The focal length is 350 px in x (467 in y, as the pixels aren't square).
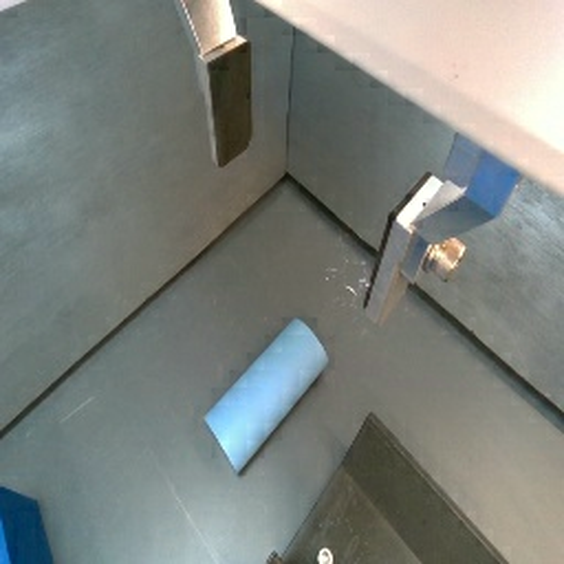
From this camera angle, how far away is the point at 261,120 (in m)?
0.384

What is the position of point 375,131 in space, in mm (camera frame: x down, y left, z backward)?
(-118, -102, -351)

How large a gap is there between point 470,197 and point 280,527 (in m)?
0.225

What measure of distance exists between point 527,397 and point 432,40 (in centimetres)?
31.0

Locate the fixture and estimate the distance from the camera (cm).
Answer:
(408, 496), 23.7 cm

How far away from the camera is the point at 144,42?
0.320 metres

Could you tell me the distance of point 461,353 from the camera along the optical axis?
1.018 ft

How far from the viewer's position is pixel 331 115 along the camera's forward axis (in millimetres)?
375

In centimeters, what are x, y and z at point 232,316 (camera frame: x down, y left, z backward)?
(2.3, 4.1, -33.3)

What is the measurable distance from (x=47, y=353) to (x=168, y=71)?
8.78 inches

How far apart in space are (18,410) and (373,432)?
288 millimetres

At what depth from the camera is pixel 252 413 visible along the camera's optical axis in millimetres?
262

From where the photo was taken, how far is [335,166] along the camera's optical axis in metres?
0.374

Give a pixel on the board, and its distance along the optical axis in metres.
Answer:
(18, 529), 0.226 metres

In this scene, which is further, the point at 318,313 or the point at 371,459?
the point at 318,313

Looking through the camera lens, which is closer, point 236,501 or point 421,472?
point 421,472

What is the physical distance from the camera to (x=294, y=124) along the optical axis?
0.399 metres

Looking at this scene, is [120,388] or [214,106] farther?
[120,388]

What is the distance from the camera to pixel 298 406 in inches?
11.50
